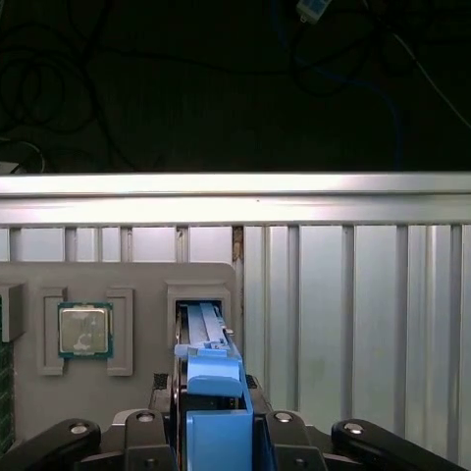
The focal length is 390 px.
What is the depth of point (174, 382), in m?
0.140
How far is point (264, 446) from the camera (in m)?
0.106
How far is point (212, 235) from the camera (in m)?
0.279
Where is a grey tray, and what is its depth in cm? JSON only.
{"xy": [135, 280], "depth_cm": 26.8}
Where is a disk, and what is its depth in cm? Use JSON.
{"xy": [208, 368], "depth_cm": 13.2}
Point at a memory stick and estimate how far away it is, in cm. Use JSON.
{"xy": [3, 373], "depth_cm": 25.6}
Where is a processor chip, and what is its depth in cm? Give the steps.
Position in the image: (83, 331)
Edges: (58, 330), (111, 330)
Size in pixels = 111 − 58 = 53 px
Actual size ≈ 3.5 cm
Distance from the camera = focal length × actual size / size in pixels = 390 × 3.5 / 53 = 25.8 cm
